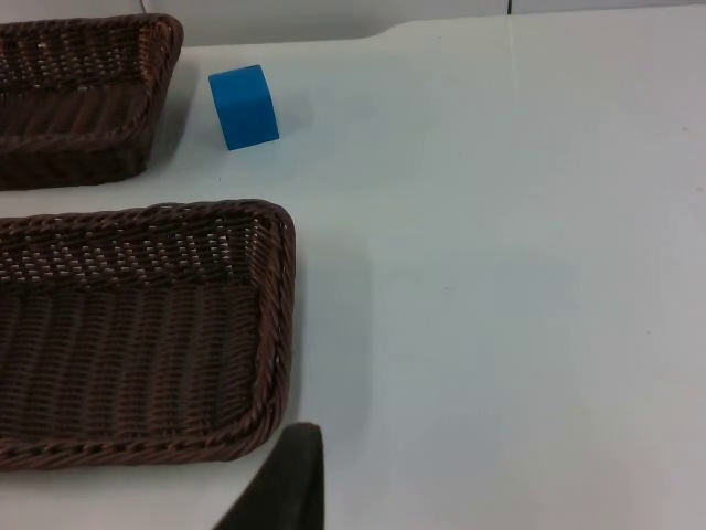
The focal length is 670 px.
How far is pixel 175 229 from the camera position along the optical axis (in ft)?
1.576

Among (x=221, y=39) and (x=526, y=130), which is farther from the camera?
(x=221, y=39)

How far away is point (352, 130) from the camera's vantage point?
622mm

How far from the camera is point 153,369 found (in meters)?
0.460

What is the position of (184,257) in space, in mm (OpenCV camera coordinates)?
(-122, -19, 493)

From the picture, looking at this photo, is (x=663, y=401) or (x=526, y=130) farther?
(x=526, y=130)

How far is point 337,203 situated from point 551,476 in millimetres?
277

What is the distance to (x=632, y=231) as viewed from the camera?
0.511 m

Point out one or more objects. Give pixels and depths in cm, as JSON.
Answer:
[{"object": "blue cube", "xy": [244, 105], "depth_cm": 58.7}]

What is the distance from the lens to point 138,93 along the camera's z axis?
0.664 metres

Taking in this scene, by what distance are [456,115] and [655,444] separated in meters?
0.343

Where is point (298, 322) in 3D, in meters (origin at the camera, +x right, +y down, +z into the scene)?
(-0.038, 0.028, 0.487)

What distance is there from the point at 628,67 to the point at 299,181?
33.3 cm

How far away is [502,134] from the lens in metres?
0.598

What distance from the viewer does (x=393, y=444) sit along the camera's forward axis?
1.374 feet

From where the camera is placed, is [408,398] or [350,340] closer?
[408,398]

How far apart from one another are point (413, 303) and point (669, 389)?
6.86 inches

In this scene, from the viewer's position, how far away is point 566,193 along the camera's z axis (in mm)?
543
